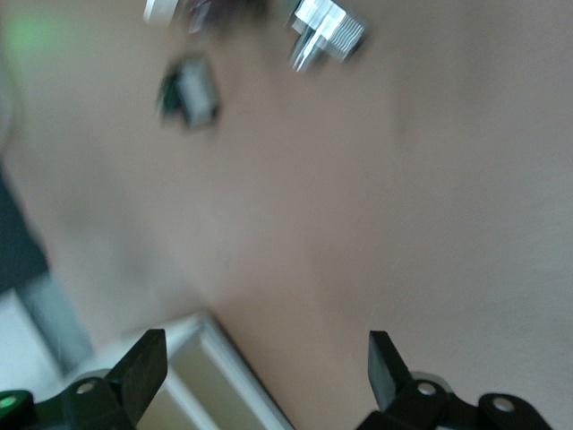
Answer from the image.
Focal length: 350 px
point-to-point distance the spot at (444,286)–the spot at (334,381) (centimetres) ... 19.3
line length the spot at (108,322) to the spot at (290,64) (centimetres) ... 63.0
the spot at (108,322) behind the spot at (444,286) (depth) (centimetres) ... 40.2
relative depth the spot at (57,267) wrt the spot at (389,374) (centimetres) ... 57.1
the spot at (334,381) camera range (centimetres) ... 39.2
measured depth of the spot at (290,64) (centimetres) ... 25.6
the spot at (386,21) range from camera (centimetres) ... 21.2
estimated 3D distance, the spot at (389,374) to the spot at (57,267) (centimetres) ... 75.9
